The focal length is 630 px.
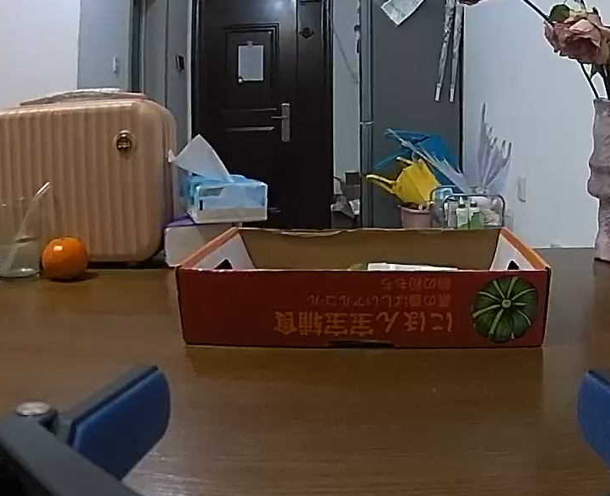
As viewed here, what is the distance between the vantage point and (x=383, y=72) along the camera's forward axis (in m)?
3.254

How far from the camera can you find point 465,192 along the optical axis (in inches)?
102.14

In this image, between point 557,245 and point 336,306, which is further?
point 557,245

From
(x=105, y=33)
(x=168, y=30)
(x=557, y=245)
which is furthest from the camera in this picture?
(x=168, y=30)

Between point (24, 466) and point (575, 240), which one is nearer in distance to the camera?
point (24, 466)

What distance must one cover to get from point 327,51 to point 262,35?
0.550m

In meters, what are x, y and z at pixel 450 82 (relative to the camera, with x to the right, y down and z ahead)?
(0.772, -0.893, 3.231)

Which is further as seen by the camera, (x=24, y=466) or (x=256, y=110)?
(x=256, y=110)

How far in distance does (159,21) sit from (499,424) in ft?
14.445

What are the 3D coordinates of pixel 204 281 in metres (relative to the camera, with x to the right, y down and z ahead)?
(-0.087, 0.029, 0.537)

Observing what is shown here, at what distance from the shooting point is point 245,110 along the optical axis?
197.37 inches

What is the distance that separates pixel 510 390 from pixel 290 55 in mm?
4799

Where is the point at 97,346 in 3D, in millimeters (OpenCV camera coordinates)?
(-192, 90, 550)

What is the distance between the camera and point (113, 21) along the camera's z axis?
3.325 meters

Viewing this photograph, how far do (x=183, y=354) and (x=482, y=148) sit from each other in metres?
2.505

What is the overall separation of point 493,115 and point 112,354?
7.681ft

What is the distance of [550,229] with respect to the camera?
182.5 centimetres

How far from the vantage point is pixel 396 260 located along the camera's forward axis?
73.0cm

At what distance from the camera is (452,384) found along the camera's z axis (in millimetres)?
449

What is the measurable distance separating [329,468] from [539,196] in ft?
5.826

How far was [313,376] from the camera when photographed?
18.73 inches

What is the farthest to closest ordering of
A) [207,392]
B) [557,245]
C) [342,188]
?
[342,188] > [557,245] > [207,392]

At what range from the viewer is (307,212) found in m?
5.112
